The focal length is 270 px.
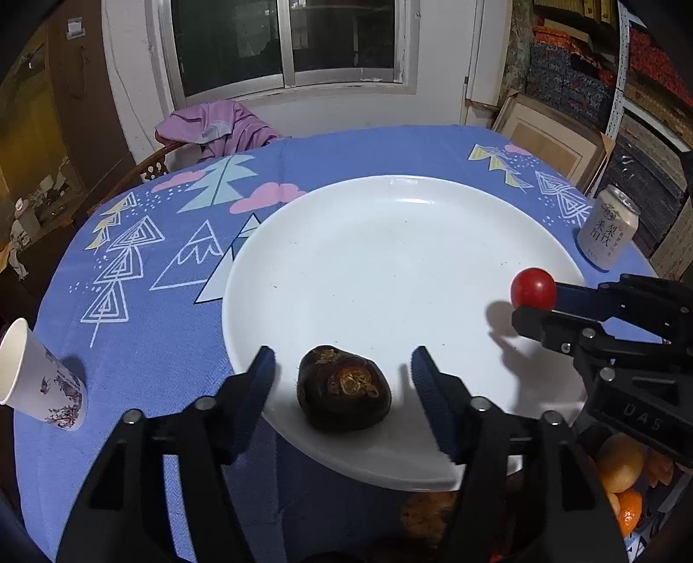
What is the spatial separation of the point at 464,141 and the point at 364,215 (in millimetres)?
310

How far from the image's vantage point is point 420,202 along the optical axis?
0.241 metres

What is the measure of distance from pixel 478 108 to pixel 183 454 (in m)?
1.604

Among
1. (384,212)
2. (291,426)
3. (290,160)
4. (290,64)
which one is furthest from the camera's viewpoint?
(290,64)

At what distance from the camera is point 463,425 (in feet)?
0.225

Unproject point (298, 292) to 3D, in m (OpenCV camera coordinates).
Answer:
(-0.031, 0.005, 0.187)

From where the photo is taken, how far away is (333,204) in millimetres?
233

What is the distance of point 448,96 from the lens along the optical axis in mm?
1023

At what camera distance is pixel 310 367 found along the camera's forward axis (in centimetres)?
11.8

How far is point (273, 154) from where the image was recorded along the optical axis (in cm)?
34.2

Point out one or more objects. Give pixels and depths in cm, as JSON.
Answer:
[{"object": "dark fruit", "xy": [344, 390], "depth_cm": 11.0}, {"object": "plate", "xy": [390, 269], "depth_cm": 20.1}]

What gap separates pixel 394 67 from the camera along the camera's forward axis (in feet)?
3.182

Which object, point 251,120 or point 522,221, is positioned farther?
point 251,120

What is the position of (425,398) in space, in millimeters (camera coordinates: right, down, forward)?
(33, 45, 95)

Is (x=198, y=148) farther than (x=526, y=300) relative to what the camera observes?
Yes

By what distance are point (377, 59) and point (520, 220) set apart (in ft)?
4.207

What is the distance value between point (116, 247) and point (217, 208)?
150 mm

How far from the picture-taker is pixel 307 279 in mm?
194
